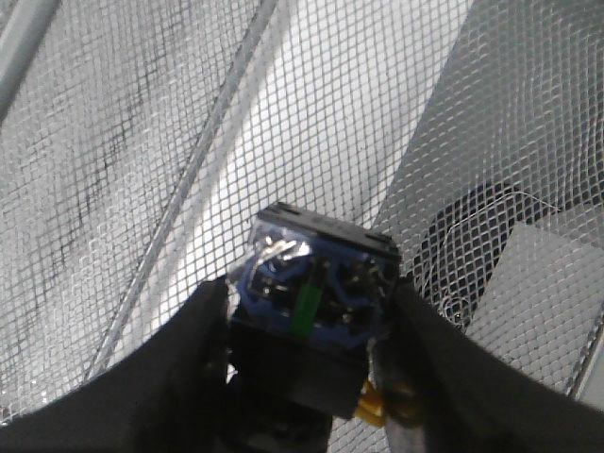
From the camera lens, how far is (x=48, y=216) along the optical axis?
243 mm

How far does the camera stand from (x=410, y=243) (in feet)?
0.854

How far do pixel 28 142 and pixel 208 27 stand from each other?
0.111 meters

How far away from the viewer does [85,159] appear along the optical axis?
244 millimetres

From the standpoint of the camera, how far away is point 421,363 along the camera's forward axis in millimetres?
83

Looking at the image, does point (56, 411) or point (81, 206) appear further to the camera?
point (81, 206)

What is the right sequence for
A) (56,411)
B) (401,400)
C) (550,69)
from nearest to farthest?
(56,411) → (401,400) → (550,69)

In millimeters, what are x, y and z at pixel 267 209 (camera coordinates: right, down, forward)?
(-9, 1, 113)

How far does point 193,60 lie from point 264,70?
3.8 cm

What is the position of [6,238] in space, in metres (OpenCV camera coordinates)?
(-0.155, 0.017, 0.243)

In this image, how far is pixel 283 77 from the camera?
0.253 metres

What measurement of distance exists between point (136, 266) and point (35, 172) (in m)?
0.071

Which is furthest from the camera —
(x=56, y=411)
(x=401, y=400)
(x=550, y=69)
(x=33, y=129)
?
(x=550, y=69)

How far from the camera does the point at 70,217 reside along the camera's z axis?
24.5 cm

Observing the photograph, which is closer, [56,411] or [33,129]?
[56,411]

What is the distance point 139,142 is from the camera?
248 millimetres

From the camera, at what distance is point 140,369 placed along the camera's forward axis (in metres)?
0.075

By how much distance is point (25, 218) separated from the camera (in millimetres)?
243

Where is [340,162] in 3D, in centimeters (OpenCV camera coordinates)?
(2.0, -2.3, 25.3)

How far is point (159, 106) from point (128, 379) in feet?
0.657

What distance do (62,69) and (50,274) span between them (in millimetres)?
107

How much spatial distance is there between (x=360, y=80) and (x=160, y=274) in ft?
0.498

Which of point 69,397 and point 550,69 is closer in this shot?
point 69,397
